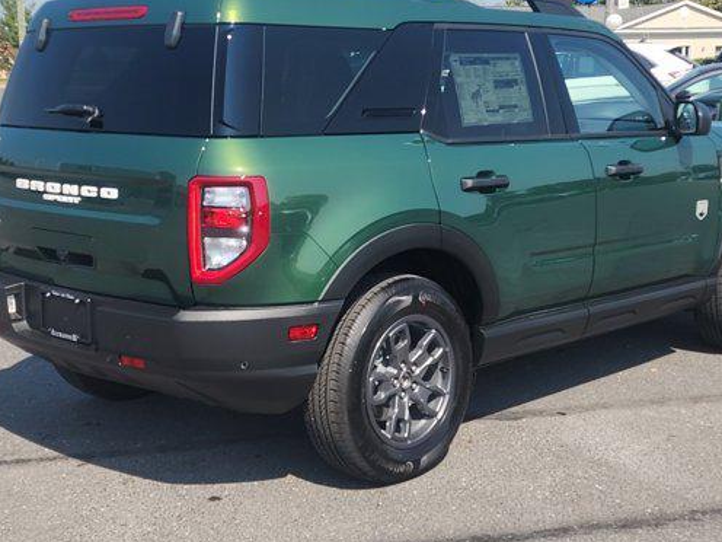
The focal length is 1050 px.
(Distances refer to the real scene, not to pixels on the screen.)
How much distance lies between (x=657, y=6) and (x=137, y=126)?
68.0 m

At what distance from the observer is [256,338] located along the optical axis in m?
3.72

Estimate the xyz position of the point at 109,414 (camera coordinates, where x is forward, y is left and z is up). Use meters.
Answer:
(5.16, 1.22, -0.70)

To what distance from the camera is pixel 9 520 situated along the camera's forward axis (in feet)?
13.0

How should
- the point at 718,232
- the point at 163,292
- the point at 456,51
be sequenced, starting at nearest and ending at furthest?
the point at 163,292, the point at 456,51, the point at 718,232

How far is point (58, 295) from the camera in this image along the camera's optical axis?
4105mm

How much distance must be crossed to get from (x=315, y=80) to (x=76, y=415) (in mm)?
2195

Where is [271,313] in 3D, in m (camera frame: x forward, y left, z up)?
(3.73, 0.32, -0.15)

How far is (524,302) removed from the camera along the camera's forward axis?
15.3ft

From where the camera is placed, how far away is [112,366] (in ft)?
13.0

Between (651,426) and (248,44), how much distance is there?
2.61 m

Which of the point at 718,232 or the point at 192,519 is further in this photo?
the point at 718,232

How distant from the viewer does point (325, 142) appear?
3899 mm

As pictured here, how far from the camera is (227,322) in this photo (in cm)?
369

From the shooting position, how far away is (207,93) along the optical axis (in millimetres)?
3750

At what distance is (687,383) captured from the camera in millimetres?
5581

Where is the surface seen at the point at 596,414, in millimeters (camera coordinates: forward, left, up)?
(5093, -1140, -695)

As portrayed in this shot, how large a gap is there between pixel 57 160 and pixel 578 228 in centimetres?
229

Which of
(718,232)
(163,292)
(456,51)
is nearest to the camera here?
(163,292)

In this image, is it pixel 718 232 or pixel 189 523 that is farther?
pixel 718 232

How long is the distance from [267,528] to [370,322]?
0.84 m

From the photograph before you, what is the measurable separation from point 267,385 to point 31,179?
4.30 feet
